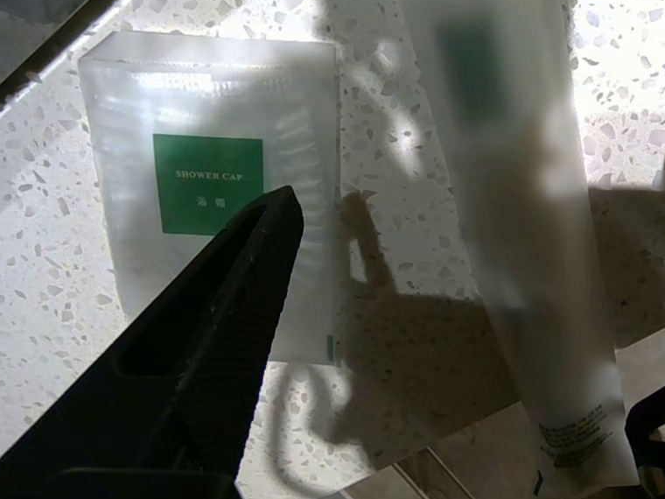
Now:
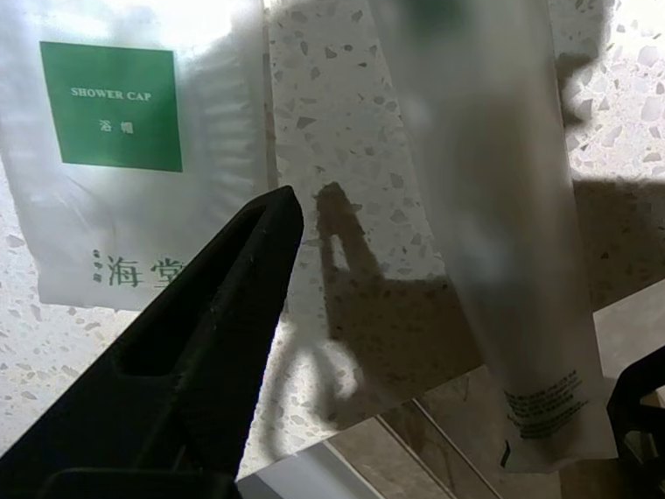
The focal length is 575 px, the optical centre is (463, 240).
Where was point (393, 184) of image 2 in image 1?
[441, 245]
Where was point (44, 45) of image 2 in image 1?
[156, 136]
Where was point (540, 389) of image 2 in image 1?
[571, 421]
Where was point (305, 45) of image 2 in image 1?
[371, 131]
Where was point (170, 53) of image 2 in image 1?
[259, 141]
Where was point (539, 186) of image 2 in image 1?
[568, 245]
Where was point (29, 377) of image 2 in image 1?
hidden
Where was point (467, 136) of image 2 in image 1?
[507, 204]
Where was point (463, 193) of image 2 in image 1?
[503, 252]
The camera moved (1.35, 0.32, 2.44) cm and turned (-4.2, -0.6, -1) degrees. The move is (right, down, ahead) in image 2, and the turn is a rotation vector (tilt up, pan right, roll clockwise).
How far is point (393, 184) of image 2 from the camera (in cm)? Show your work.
Match in image 1: (441, 245)
Lens distortion: small
Without the rotation = (441, 245) rotated by (4.2, 0.6, 1) degrees = (447, 202)
Disparity in x = 447 - 393 = 54 px
Pixels from centre = 447 - 463 = -16 px
Depth = (focal length * move right - pixels from centre * move ahead) / disparity = (575 * 1.35 - (-16) * 2.44) / 54 = (776.25 - (-39.04)) / 54 = 815.29 / 54 = 15.1 cm
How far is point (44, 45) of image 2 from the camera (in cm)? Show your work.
Match in image 1: (156, 136)
Lens distortion: small
Without the rotation = (156, 136) rotated by (4.2, 0.6, 1) degrees = (161, 87)
Disparity in x = 161 - 44 = 117 px
Pixels from centre = 161 - 463 = -302 px
Depth = (focal length * move right - pixels from centre * move ahead) / disparity = (575 * 1.35 - (-302) * 2.44) / 117 = (776.25 - (-736.88)) / 117 = 1513.13 / 117 = 12.9 cm
